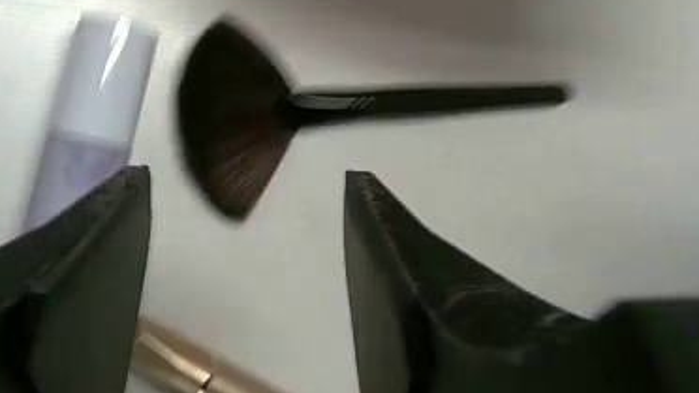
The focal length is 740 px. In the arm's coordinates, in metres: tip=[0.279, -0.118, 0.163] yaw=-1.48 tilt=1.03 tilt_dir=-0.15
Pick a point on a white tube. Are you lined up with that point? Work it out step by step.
White tube: at (93, 117)
Spot straight below the gripper: (125, 180)
Gap right in the image ≈ -0.016 m
Gap up in the image ≈ 0.023 m
Image right, in the arm's axes = (cos(yaw), sin(yaw)) = (cos(-1.48), sin(-1.48)) = (0.091, -0.996)
Image up, in the arm's axes = (-sin(yaw), cos(yaw)) = (0.996, 0.091)
Move = gap right × image right + gap up × image up = -0.016 × (0.091, -0.996) + 0.023 × (0.996, 0.091) = (0.021, 0.018) m
Target = tip + move = (0.279, -0.118) + (0.021, 0.018) = (0.300, -0.100) m
Distance to move = √(0.021² + 0.018²) = 0.028 m
Lined up (within 0.02 m)? 0.028 ≥ 0.02, so no
